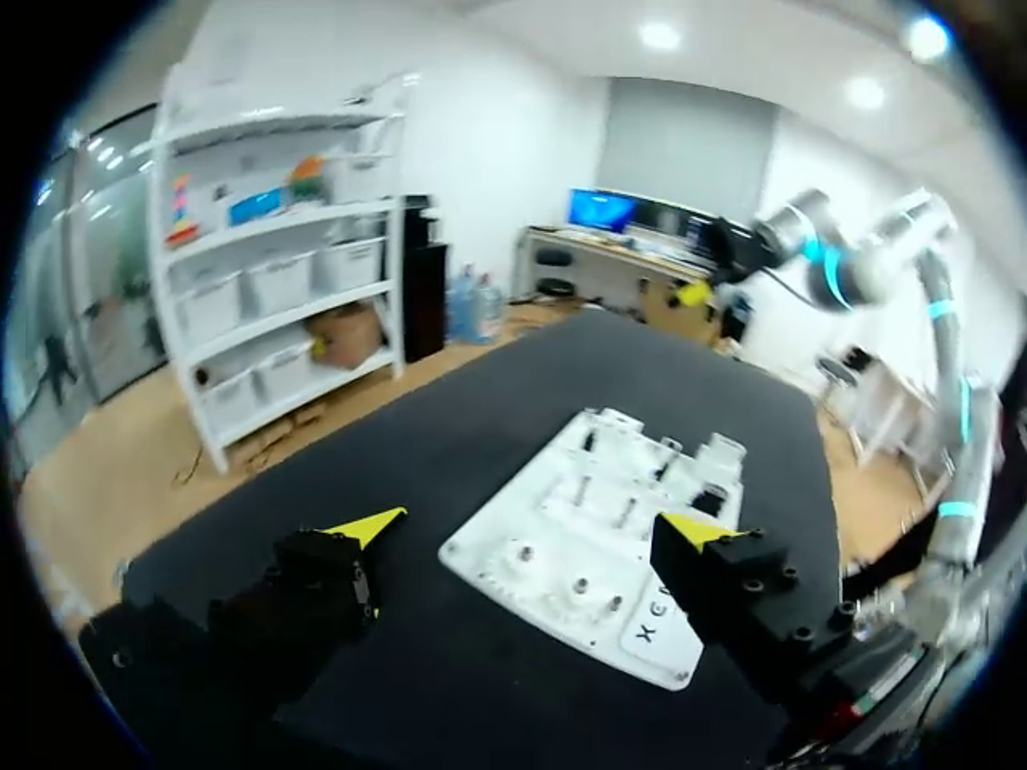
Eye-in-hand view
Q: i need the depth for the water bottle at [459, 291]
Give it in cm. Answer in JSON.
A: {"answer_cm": 204.2}
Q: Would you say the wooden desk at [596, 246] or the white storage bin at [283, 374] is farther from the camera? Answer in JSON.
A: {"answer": "wooden desk"}
